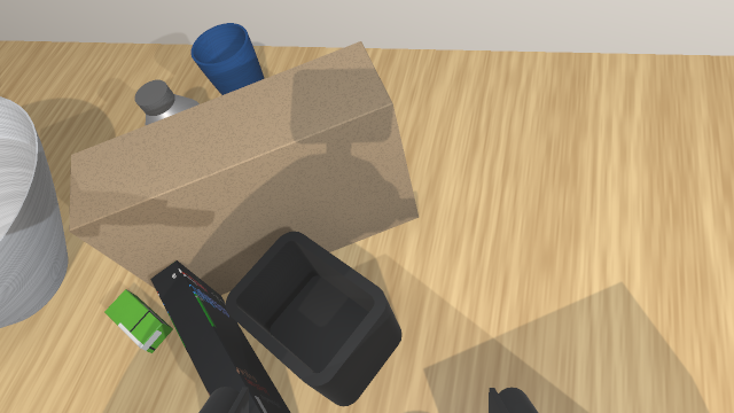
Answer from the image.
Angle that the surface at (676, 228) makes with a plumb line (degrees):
90
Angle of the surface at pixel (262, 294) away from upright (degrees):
0
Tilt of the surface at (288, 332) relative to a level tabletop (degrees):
0
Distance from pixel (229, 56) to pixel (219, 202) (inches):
9.7
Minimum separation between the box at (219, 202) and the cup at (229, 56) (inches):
4.5
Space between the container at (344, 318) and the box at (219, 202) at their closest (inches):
0.5
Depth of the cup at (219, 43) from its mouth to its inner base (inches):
3.6
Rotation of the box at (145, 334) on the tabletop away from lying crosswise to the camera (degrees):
37
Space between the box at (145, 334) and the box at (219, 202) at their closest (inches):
0.8
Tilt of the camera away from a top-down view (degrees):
33
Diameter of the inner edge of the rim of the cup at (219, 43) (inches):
2.2
